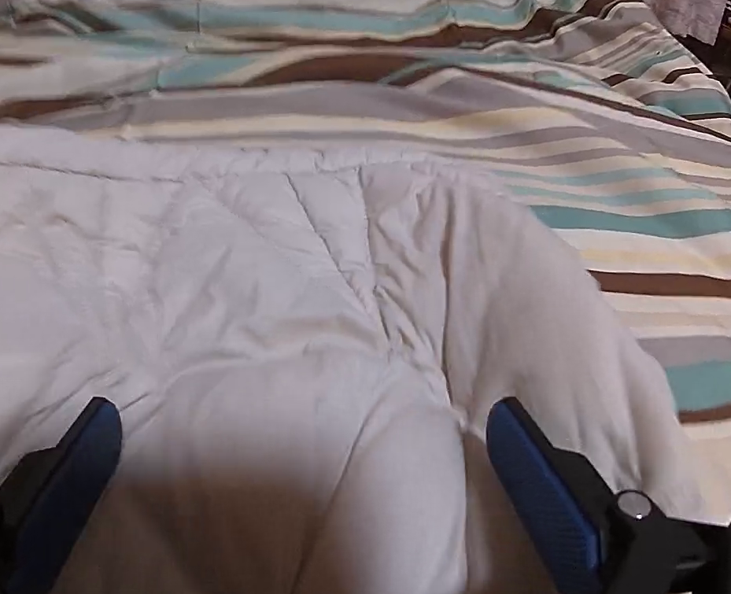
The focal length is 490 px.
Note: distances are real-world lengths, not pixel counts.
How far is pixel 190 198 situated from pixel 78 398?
86 mm

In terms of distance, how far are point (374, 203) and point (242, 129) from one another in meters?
0.189

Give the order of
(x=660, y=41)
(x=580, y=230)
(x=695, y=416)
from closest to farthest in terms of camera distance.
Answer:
(x=695, y=416), (x=580, y=230), (x=660, y=41)

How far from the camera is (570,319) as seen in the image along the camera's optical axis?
0.124 metres

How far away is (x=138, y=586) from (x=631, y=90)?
2.649ft

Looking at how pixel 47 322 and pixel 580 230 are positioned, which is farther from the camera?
pixel 580 230

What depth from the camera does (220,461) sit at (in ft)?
0.345

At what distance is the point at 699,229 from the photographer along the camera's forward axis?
27.3 cm

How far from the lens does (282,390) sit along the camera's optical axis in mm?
118

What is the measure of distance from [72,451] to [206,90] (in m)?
0.358

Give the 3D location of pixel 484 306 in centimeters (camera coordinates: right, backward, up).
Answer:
(3.4, -13.7, -0.3)

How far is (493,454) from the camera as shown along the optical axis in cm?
10.7

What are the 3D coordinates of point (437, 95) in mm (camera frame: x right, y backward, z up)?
(57, -341, 149)

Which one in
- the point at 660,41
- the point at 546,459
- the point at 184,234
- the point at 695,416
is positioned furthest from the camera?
the point at 660,41

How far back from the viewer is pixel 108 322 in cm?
12.8

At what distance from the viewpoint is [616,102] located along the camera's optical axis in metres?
0.382

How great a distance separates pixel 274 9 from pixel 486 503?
838 millimetres

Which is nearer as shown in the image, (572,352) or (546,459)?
(546,459)

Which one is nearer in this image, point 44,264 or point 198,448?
point 198,448

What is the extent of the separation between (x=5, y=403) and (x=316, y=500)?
8.2cm

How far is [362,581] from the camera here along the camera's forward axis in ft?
0.296

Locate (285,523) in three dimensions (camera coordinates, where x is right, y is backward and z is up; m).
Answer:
(-0.016, -0.098, -0.050)

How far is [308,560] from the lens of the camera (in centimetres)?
9.4
